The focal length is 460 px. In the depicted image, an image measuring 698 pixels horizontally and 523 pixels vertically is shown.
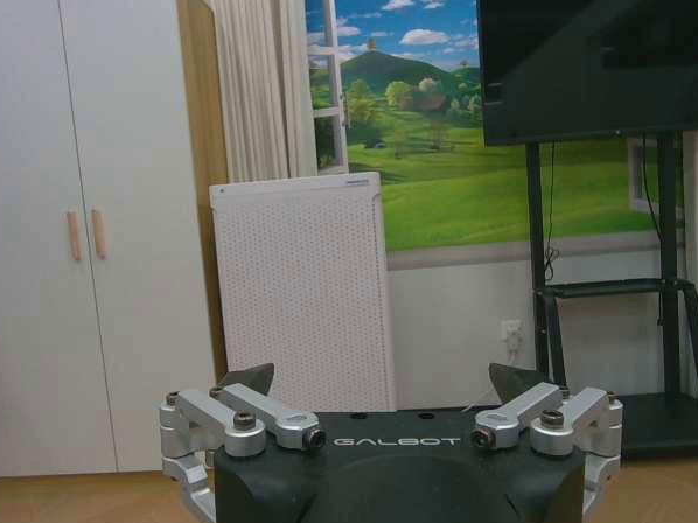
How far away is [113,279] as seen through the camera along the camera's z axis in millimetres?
1582

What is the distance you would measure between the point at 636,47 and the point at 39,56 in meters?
2.038

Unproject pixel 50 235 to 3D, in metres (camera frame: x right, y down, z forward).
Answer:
(-1.018, -0.090, 1.585)

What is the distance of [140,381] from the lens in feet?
5.282

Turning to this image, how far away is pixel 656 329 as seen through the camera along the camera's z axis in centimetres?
190.6

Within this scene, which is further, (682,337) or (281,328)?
(682,337)

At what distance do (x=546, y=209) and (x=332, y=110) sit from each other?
995 millimetres

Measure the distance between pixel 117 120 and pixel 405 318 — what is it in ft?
4.349

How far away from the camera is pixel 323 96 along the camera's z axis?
195.9 cm

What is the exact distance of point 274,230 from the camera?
1.493 metres

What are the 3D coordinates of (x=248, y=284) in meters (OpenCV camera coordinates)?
(-0.329, 0.075, 1.514)

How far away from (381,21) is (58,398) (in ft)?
6.256

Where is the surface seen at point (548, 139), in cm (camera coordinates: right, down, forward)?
(72.1, -44.2, 165.1)

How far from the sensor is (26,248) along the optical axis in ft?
5.238

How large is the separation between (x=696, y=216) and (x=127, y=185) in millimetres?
2094

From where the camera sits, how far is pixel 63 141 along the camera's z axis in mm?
1551

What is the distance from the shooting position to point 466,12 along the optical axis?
6.156ft

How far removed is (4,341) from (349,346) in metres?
1.228

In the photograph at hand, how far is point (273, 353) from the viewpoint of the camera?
1524mm

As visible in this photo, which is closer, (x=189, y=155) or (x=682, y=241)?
(x=189, y=155)
